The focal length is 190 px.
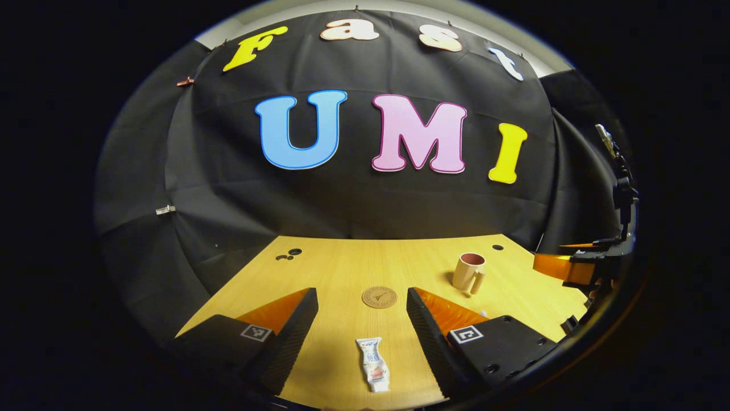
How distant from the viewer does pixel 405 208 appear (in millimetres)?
681

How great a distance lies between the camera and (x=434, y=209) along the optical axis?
26.87 inches

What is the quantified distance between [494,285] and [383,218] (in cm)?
49.0

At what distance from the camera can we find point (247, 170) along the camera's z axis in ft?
1.932

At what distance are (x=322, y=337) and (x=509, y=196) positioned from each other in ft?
3.024

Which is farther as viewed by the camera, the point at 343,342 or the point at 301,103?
the point at 301,103

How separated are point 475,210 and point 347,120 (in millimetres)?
654

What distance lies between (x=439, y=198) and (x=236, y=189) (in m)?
0.808

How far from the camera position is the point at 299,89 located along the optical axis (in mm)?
477

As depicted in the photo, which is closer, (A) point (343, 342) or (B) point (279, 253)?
(A) point (343, 342)

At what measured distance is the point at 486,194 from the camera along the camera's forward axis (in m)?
0.654

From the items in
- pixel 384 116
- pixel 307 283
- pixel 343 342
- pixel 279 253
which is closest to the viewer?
pixel 343 342

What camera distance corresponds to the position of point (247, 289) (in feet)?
1.282

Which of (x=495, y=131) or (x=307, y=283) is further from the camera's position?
(x=495, y=131)

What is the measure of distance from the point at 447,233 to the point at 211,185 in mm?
1041

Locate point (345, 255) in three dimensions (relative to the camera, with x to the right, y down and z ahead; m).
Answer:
(-0.065, 0.187, 0.626)

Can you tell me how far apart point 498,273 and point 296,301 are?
638 mm

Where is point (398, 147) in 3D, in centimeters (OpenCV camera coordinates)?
(11.5, -23.5, 57.6)

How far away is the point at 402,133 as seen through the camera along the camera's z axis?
554 millimetres

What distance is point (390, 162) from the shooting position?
597 millimetres

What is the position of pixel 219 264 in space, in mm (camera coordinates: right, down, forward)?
(-607, 262, 556)

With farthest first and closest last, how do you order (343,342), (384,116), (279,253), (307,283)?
(279,253) → (384,116) → (307,283) → (343,342)

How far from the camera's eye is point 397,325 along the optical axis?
1.057ft
